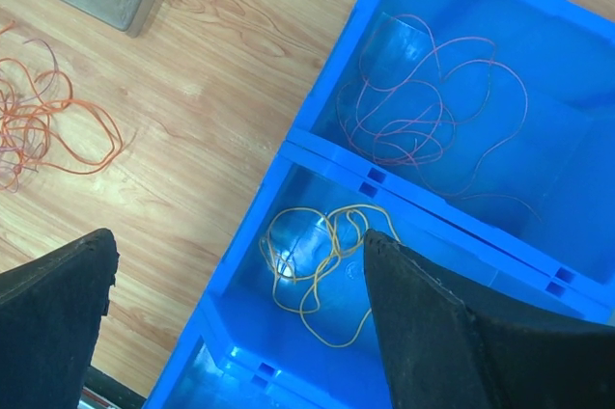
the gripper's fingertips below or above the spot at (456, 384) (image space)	above
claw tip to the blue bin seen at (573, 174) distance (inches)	13.2
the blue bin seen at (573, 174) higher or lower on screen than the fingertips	higher
